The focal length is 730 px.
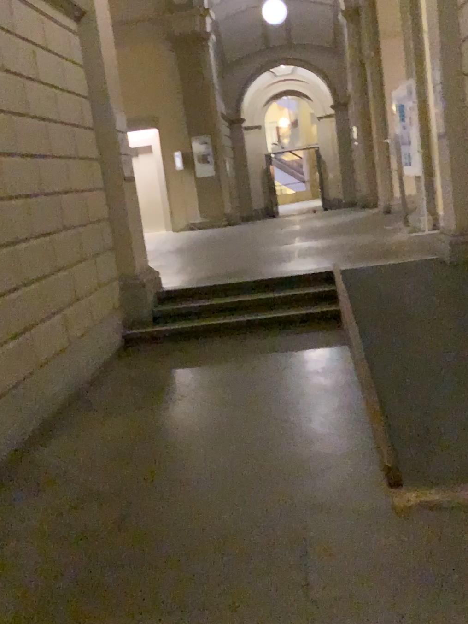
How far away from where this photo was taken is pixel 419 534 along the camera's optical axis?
2.78m

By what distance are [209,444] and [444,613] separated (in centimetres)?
189

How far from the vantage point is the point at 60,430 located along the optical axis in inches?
179

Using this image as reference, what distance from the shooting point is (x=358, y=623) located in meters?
2.29

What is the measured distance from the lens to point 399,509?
2.98m

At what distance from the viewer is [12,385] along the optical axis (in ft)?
14.2

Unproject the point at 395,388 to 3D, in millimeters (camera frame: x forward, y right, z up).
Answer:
(4113, 908, -431)

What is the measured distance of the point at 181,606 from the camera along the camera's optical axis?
8.24 feet

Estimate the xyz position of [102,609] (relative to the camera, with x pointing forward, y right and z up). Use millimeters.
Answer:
(2558, -452, -1022)

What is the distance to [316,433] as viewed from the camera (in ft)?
12.9

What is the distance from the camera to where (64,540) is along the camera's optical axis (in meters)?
3.09

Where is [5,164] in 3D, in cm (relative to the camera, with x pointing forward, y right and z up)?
(456, -143, 92)

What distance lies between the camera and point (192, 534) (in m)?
3.01
